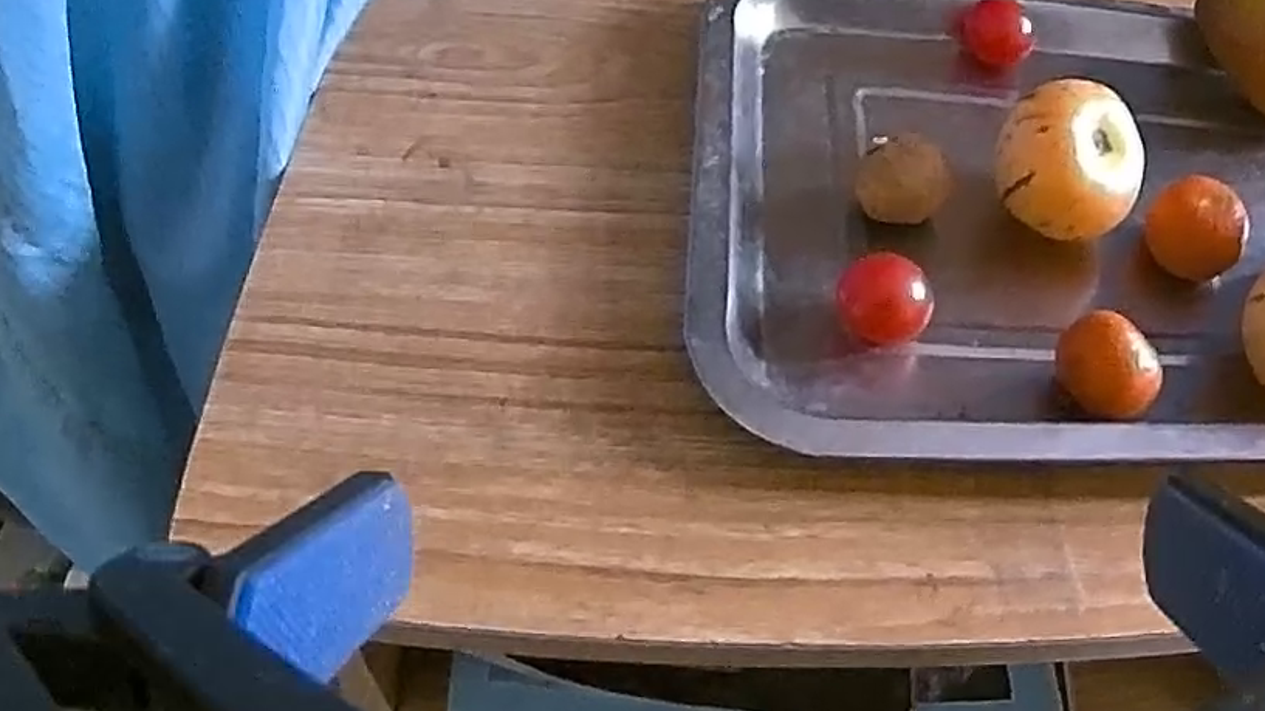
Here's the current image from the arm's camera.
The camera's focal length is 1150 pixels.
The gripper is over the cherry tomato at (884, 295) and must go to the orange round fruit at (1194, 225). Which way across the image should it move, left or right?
Right
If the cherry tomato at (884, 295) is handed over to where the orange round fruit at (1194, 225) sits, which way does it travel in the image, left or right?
Right
